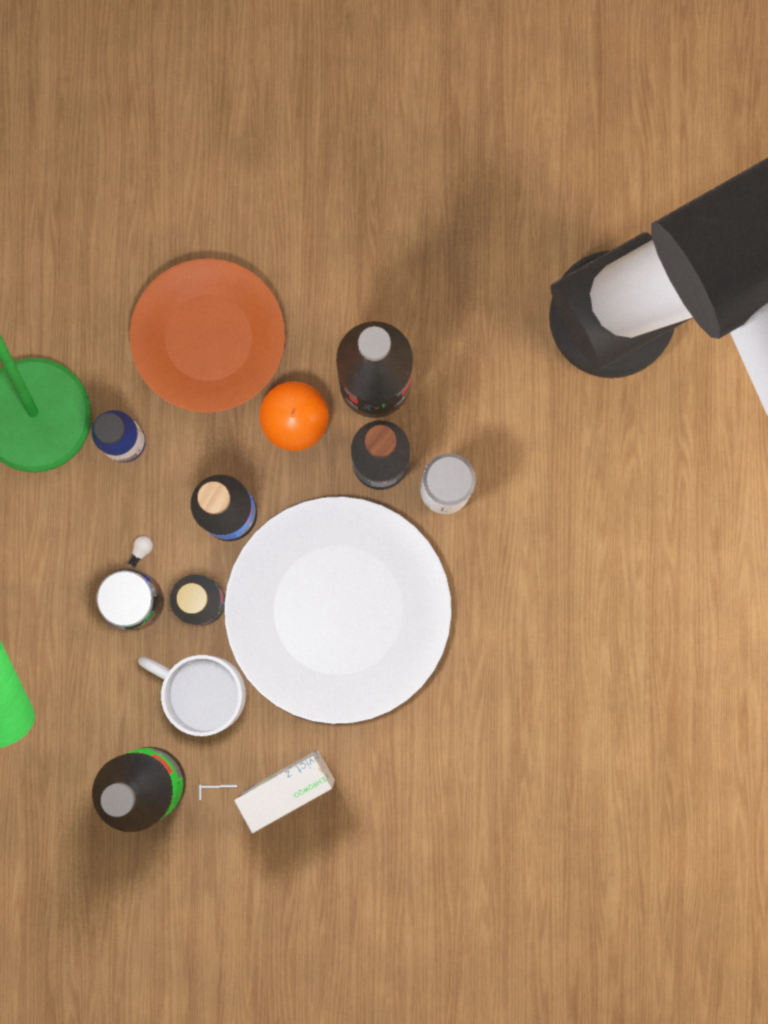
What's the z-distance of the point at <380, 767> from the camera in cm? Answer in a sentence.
From the viewpoint of this photo, the point at <380, 767> is 236 centimeters away.
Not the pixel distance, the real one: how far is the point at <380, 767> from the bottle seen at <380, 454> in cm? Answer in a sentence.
The vector from the point at <380, 767> to the bottle seen at <380, 454> has a length of 39 centimeters.
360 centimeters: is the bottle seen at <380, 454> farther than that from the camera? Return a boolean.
False
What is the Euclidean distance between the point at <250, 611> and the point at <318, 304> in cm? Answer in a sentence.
The point at <250, 611> and the point at <318, 304> are 34 centimeters apart.
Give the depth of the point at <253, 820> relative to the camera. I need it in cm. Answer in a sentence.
The camera sees the point at <253, 820> at a depth of 219 centimeters.
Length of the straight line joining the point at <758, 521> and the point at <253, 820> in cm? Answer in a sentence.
The 3D distance between the point at <758, 521> and the point at <253, 820> comes to 63 centimeters.
